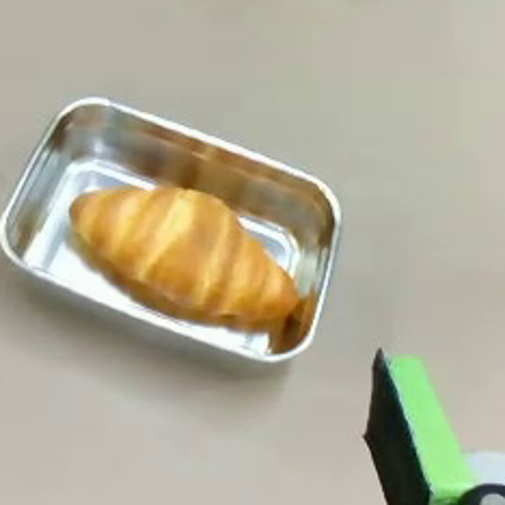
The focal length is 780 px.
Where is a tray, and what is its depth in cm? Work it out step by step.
Location: (100, 145)
Endpoints: (24, 175), (327, 288)
Size in the image = √((327 - 24)² + (288 - 175)²) = 323 px
Real size ≈ 19.3 cm
Distance = focal length × real size / size in the image = 780 × 19.3 / 323 = 46.6 cm
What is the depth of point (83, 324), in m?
0.460
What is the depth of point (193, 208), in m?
0.465
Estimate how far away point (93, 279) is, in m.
0.473
